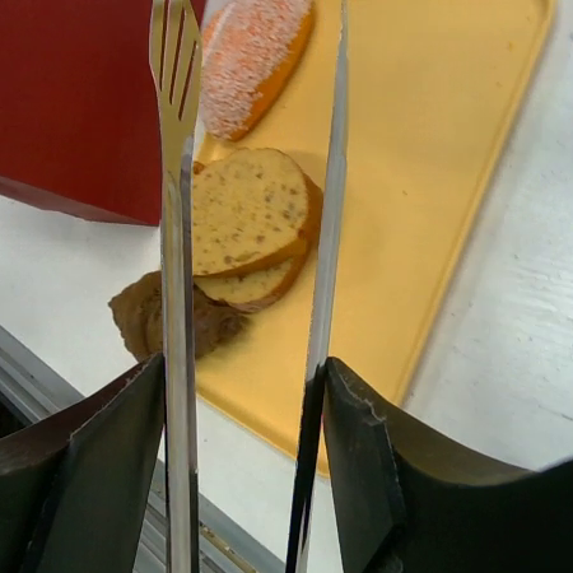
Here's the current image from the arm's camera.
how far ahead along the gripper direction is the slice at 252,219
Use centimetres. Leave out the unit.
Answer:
15
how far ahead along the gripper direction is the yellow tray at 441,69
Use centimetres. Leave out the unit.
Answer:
22
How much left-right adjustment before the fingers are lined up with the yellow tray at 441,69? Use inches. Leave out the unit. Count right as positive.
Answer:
4
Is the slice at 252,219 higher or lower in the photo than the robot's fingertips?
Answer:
Higher
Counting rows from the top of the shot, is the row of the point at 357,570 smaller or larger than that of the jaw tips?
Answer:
Larger
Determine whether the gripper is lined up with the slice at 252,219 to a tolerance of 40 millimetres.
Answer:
Nope
